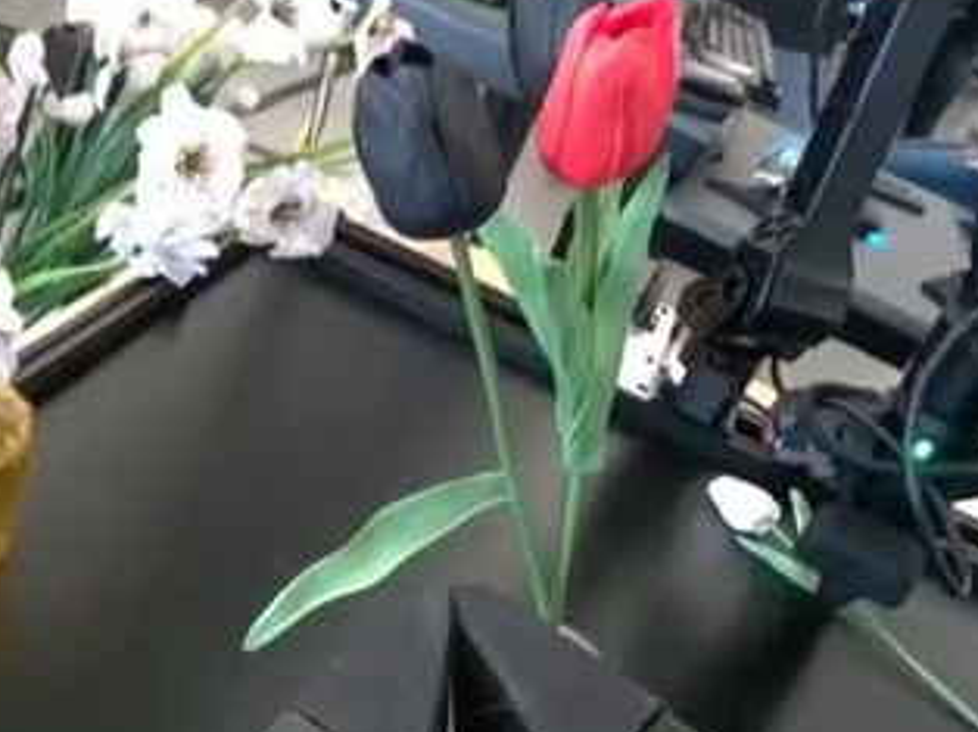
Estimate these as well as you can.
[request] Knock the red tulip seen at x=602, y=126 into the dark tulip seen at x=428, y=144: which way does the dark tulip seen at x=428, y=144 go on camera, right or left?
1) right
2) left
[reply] 2)
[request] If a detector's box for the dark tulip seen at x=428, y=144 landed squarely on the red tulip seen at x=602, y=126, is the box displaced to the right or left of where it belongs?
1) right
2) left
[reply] 1)
